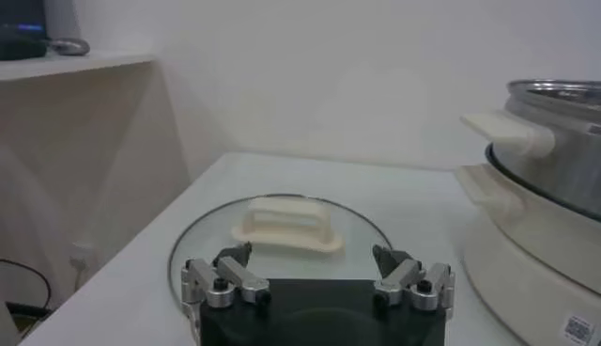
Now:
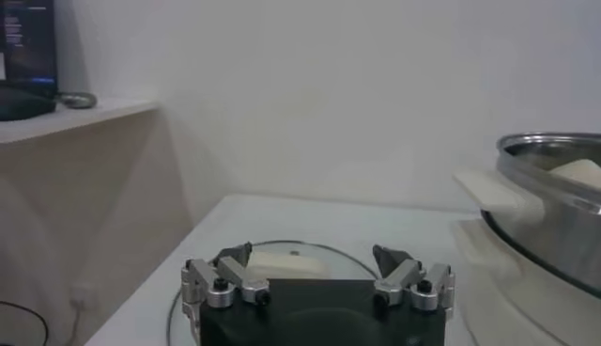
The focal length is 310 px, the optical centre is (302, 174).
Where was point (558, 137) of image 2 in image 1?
[569, 85]
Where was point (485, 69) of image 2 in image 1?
[494, 22]
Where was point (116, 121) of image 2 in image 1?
[111, 75]
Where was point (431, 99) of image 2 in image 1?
[437, 54]
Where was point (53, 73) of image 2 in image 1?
[41, 21]
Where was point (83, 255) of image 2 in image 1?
[80, 214]
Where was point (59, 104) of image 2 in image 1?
[50, 50]
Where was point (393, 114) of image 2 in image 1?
[398, 70]
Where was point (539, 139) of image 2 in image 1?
[549, 87]
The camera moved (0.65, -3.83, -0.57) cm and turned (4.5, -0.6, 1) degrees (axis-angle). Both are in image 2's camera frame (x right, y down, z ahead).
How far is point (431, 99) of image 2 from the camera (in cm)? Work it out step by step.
Same point in image 1: (437, 54)
Lens distortion: small
Without the rotation = (437, 54) rotated by (-4.5, 0.6, -1) degrees = (435, 78)
Parallax in y = 78 - 99 = -21 px
Pixels from centre = 78 - 174 = -96 px
Depth = (focal length * move down - pixels from centre * move ahead) / parallax = (310 * (-3.83) - (-96) * (-0.57)) / (-21) = (-1187.3 - 54.72) / (-21) = -1242.02 / (-21) = 59.1 cm
